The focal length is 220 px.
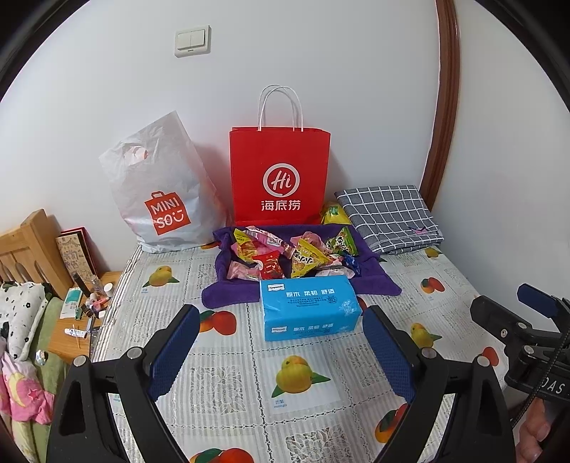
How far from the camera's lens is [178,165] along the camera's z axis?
14.83 inches

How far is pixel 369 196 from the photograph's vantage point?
24.32 inches

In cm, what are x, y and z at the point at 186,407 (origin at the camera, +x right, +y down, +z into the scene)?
(-12.8, 21.9, 22.1)

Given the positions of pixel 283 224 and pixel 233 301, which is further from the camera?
pixel 283 224

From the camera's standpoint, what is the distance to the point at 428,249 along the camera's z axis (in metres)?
0.556

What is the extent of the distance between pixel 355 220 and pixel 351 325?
312 millimetres

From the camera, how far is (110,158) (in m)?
0.330

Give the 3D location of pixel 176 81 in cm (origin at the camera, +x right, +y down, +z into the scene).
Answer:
(-25.3, -40.5, 37.5)

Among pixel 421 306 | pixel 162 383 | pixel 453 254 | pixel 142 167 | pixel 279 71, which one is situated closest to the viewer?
pixel 162 383

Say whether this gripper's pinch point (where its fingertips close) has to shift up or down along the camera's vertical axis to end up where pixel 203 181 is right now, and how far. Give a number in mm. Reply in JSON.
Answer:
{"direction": "up", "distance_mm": 178}

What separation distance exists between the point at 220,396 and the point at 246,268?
25.2 centimetres

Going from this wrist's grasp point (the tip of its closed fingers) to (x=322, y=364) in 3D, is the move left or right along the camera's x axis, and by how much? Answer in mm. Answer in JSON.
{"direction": "right", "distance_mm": 64}

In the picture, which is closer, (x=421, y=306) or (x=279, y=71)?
(x=421, y=306)

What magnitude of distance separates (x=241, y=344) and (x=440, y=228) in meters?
0.779

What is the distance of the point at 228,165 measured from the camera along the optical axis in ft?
1.784

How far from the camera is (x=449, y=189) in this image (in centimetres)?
59.2

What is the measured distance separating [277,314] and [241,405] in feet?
0.470

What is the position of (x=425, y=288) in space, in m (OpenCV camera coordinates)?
(0.338, 0.095, 0.423)

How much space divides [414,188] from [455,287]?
0.393m

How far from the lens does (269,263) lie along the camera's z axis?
41.2 cm

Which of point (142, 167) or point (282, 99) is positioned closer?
point (142, 167)

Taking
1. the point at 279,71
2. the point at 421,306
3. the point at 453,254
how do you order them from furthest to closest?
the point at 453,254
the point at 279,71
the point at 421,306

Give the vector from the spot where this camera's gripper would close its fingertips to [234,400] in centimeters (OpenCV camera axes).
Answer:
(-6.2, 17.3, 10.9)

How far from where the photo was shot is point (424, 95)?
0.473 m

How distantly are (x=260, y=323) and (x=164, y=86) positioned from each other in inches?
22.91

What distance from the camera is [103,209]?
526mm

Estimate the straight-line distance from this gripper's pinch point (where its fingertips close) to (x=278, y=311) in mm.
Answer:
189
